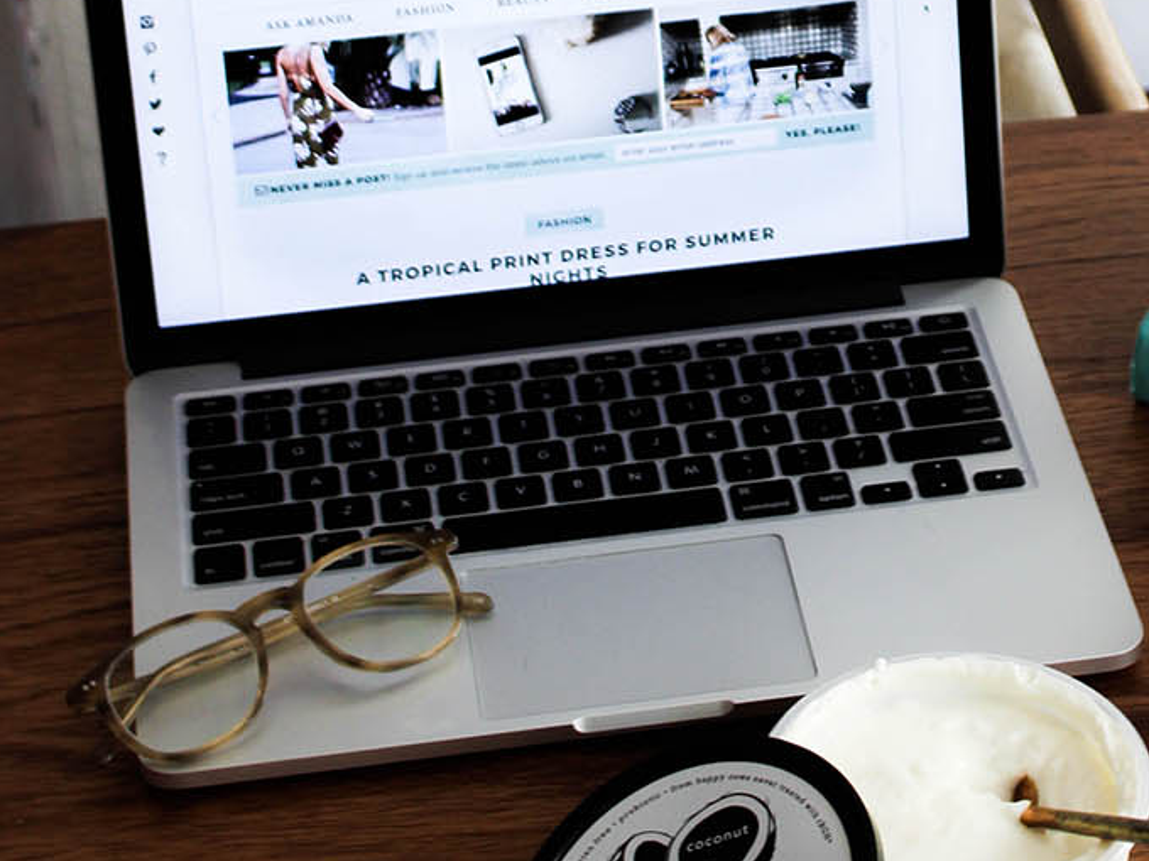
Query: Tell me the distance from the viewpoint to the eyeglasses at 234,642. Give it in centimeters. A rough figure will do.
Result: 109 cm
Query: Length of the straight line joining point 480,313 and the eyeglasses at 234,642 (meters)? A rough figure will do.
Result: 0.17 m
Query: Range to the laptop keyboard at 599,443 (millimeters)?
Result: 1189 mm
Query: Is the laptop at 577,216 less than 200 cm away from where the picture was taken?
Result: Yes
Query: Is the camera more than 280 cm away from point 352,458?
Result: No
